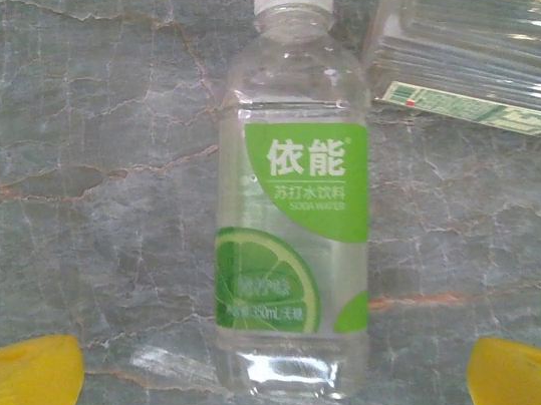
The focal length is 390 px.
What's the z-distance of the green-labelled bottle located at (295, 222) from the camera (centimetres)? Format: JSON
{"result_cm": 13.2}
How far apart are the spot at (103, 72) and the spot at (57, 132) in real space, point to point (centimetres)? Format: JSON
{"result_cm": 3.9}
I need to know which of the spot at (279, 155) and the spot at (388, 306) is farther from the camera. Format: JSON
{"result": "spot at (388, 306)"}
